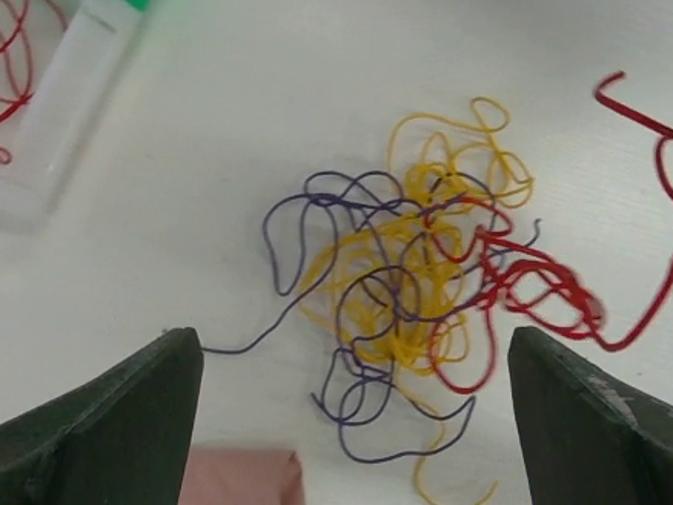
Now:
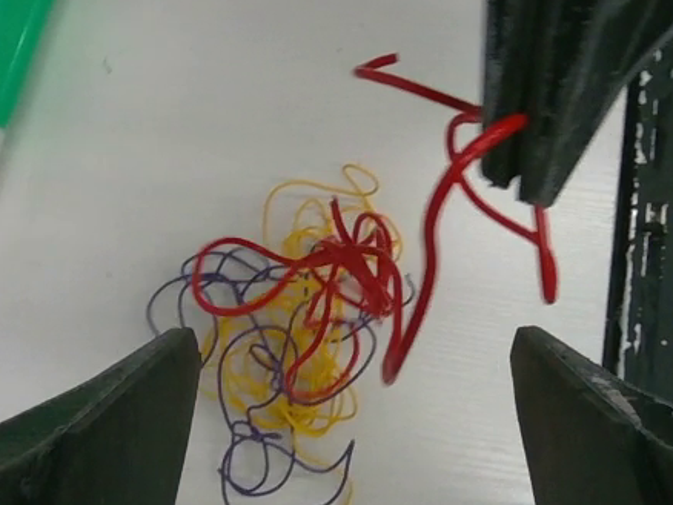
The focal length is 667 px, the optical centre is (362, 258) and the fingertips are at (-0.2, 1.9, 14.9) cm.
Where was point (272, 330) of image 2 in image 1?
[388, 262]
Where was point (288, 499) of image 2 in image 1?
[378, 433]
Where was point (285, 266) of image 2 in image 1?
[410, 202]
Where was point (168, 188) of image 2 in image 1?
[299, 98]
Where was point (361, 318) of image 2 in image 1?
[478, 259]
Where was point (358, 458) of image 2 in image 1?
[456, 402]
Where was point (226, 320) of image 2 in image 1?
[344, 244]
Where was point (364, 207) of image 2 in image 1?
[489, 144]
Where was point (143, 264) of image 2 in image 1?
[264, 174]
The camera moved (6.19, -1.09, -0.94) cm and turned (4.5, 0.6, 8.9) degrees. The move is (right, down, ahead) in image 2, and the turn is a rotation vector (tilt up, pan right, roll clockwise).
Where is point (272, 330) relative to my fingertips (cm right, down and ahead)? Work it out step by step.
Same point in image 1: (388, 262)
Lens distortion: small
With the camera's turn undone = (388, 262) rotated by (-4.5, -0.6, -8.9) degrees = (385, 311)
Disparity in x = 385 - 272 = 113 px
Pixels from centre = 385 - 362 = 23 px
Depth = (focal length * move right - pixels from centre * move ahead) / disparity = (667 * 6.19 - 23 * (-0.94)) / 113 = (4128.73 - (-21.62)) / 113 = 4150.35 / 113 = 36.7 cm
Right of the camera = (x - centre x) * depth / focal length = (272 - 362) * 36.7 / 667 = -5.0 cm
Down from the camera = (y - centre y) * depth / focal length = (330 - 258) * 36.7 / 667 = 4.0 cm
From the fingertips = (right, down, depth) - fingertips = (-5.0, 4.0, 36.7) - (-0.2, 1.9, 14.9) = (-4.8, 2.1, 21.8) cm
Between the fingers? no
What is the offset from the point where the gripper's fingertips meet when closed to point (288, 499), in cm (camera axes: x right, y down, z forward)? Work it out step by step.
Same point in image 1: (378, 433)
Lens distortion: small
With the camera's turn undone = (378, 433) rotated by (-4.5, -0.6, -8.9) degrees = (403, 486)
Disparity in x = 403 - 288 = 115 px
Pixels from centre = 403 - 362 = 41 px
Depth = (focal length * move right - pixels from centre * move ahead) / disparity = (667 * 6.19 - 41 * (-0.94)) / 115 = (4128.73 - (-38.54)) / 115 = 4167.27 / 115 = 36.2 cm
Right of the camera = (x - centre x) * depth / focal length = (288 - 362) * 36.2 / 667 = -4.0 cm
Down from the camera = (y - centre y) * depth / focal length = (499 - 258) * 36.2 / 667 = 13.1 cm
From the fingertips = (right, down, depth) - fingertips = (-4.0, 13.1, 36.2) - (-0.2, 1.9, 14.9) = (-3.8, 11.2, 21.3) cm
Between the fingers? no
